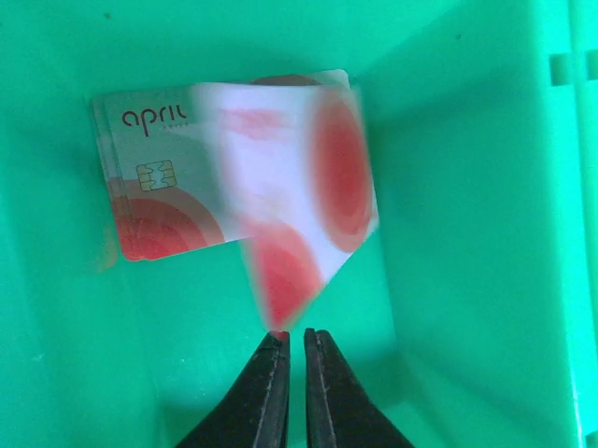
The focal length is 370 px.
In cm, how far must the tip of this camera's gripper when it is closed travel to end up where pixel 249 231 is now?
4.7

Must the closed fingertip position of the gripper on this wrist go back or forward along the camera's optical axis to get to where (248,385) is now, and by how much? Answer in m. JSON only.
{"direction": "back", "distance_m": 0.030}

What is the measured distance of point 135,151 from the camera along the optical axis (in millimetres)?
115

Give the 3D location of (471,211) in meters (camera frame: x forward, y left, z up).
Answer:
(0.107, -0.051, 0.003)

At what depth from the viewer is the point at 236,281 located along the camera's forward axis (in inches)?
5.28

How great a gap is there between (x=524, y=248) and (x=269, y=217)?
0.076 m

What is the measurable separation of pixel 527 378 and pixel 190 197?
11.3 cm

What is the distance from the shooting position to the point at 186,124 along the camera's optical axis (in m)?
0.120

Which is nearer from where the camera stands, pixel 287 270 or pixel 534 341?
pixel 534 341

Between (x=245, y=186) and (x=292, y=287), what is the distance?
41mm

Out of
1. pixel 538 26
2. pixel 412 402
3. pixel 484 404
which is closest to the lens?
pixel 538 26

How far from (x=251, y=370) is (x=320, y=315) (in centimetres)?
8.0

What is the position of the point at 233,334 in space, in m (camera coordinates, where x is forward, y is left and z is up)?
(0.136, 0.024, -0.042)

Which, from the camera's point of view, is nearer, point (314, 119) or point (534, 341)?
point (534, 341)

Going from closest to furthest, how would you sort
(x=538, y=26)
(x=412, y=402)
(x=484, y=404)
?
1. (x=538, y=26)
2. (x=484, y=404)
3. (x=412, y=402)

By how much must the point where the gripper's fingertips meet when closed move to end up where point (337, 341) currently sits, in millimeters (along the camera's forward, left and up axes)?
(57, -17, -16)

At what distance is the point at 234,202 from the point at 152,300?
43 millimetres

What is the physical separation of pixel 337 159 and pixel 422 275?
0.054 m

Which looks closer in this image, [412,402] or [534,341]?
[534,341]

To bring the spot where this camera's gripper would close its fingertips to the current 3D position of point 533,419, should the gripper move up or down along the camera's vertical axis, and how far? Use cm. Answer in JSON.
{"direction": "down", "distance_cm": 2.1}

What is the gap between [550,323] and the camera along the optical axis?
8.9 centimetres

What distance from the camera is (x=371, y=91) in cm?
14.3

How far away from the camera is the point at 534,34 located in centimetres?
8.0

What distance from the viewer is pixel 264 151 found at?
125 millimetres

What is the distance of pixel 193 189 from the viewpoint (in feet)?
0.398

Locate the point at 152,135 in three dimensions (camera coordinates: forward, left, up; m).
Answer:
(0.116, 0.046, 0.027)

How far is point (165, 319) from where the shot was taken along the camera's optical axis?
12.6cm
